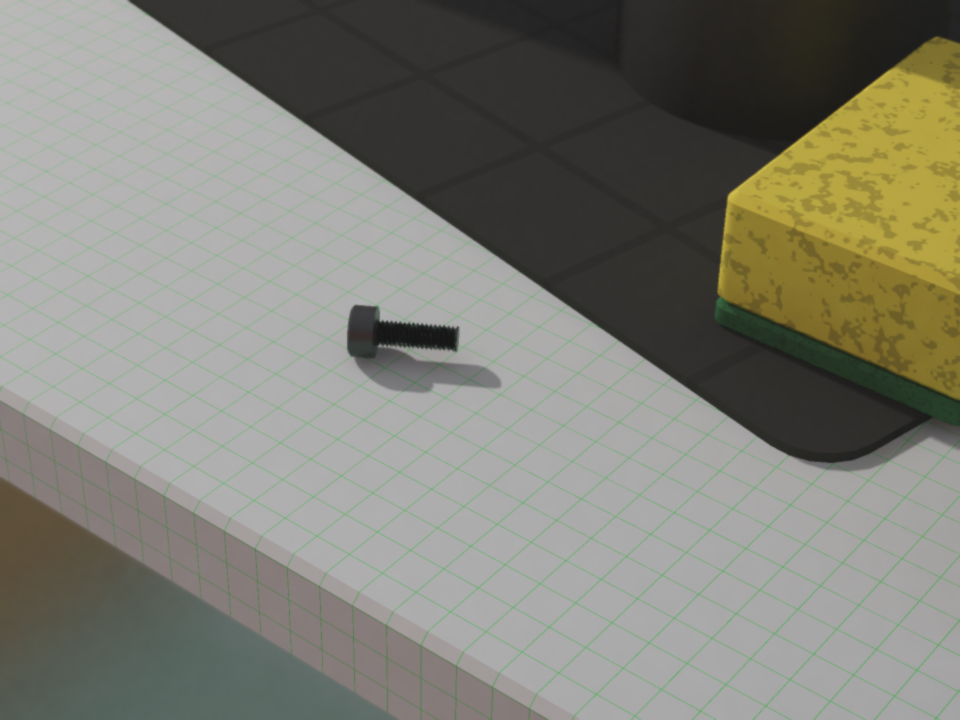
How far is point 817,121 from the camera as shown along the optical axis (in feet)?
1.667

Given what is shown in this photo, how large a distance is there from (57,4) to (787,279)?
0.814ft

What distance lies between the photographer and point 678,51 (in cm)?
51.0

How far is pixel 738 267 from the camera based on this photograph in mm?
434

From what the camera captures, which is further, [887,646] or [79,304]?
[79,304]

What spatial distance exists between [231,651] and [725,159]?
81.7 centimetres

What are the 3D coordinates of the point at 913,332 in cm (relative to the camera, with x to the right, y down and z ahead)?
(8.9, -0.6, 41.3)

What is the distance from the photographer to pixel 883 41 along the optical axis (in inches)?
19.66

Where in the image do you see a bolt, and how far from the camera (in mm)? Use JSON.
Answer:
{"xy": [394, 334], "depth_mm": 434}

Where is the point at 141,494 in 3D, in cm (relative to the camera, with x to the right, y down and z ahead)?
(-6.9, 2.7, 40.9)

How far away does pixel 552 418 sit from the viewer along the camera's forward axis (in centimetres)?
42.3

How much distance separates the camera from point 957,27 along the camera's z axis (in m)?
0.564

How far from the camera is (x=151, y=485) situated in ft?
1.330

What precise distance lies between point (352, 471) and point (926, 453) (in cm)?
11.8

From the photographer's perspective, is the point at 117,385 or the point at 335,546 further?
the point at 117,385

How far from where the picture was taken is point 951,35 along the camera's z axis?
56.0cm

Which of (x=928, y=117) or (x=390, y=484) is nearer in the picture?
(x=390, y=484)

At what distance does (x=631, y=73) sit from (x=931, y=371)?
5.89 inches
